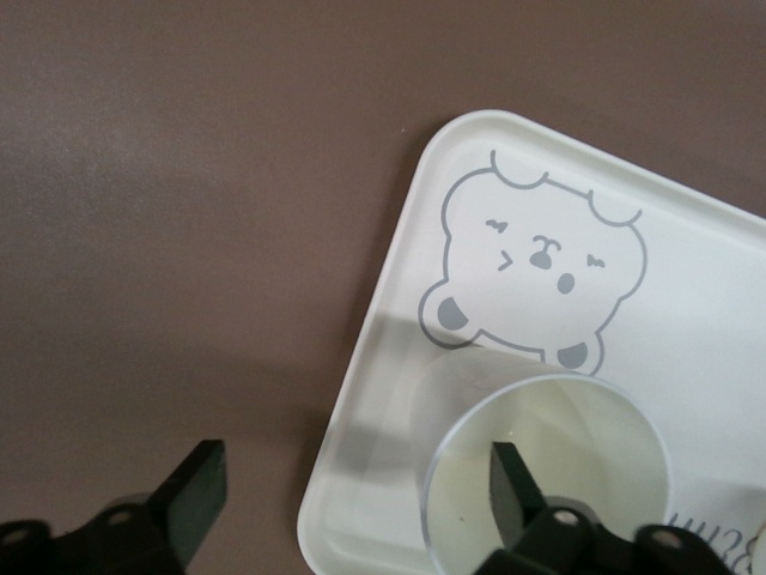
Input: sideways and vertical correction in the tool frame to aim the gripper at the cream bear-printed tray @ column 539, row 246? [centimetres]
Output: right 7.9 centimetres / up 7.9 centimetres
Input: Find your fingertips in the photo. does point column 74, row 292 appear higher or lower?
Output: higher
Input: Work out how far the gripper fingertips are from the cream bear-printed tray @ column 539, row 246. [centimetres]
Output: 12.4 centimetres
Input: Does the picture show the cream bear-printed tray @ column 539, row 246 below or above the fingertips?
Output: above
